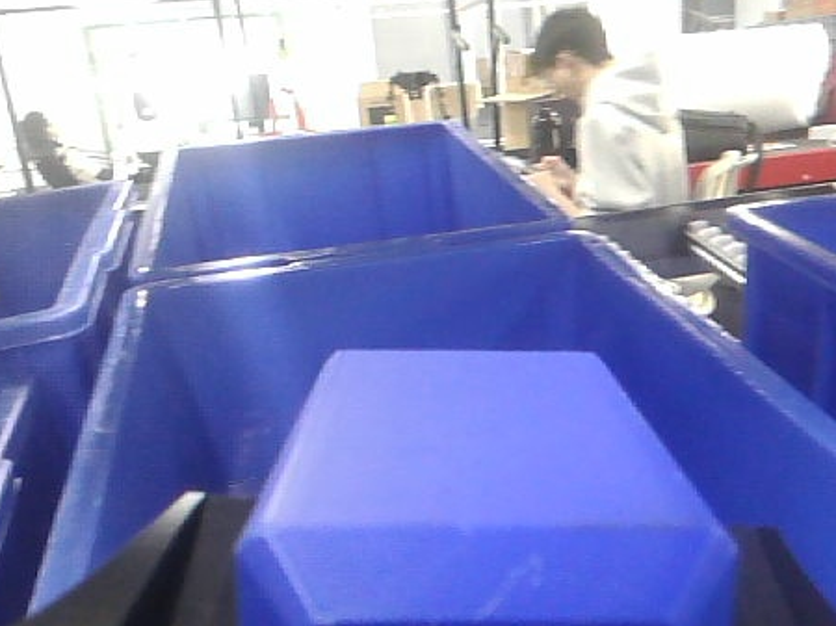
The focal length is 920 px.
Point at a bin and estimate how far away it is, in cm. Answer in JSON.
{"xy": [272, 201], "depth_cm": 111.2}
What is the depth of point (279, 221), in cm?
112.0
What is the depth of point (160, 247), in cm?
75.9
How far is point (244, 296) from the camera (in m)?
0.664
